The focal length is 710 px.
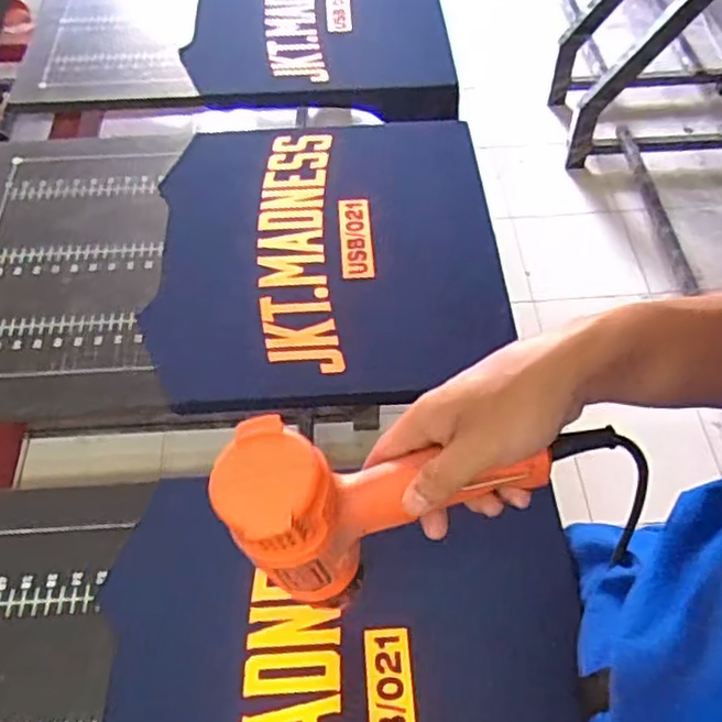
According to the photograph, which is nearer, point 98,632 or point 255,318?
point 98,632

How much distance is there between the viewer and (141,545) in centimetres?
59.7

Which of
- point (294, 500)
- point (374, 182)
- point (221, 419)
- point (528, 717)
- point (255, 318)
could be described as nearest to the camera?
point (294, 500)

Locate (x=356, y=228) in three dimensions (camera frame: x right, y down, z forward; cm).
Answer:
(-0.6, -15.2, 81.3)

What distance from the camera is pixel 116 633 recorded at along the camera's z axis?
556 mm

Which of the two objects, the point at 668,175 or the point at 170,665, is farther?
the point at 668,175

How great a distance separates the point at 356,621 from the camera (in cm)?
56.0

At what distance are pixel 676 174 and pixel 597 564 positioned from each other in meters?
2.013

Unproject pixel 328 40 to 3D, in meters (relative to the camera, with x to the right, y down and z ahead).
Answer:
(-0.049, -0.482, 1.068)

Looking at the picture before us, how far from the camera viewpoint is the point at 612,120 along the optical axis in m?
2.276

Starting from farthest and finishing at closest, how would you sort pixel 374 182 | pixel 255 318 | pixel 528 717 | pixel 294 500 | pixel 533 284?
pixel 533 284 > pixel 374 182 > pixel 255 318 > pixel 528 717 > pixel 294 500

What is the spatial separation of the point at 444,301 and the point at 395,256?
80 millimetres

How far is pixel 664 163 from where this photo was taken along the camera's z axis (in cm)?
223.6

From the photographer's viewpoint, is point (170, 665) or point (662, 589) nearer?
point (662, 589)

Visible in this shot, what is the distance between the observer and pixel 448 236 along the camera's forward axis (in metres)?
0.805

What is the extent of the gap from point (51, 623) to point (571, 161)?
80.89 inches

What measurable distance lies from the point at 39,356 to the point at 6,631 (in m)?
0.271

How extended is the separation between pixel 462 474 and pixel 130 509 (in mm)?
357

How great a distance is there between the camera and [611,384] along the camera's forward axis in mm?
389

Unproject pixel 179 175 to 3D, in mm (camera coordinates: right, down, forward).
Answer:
(-220, -226, 866)

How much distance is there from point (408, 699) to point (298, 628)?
3.85 inches

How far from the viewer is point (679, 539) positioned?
420mm

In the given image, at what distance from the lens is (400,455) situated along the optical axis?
1.347 ft
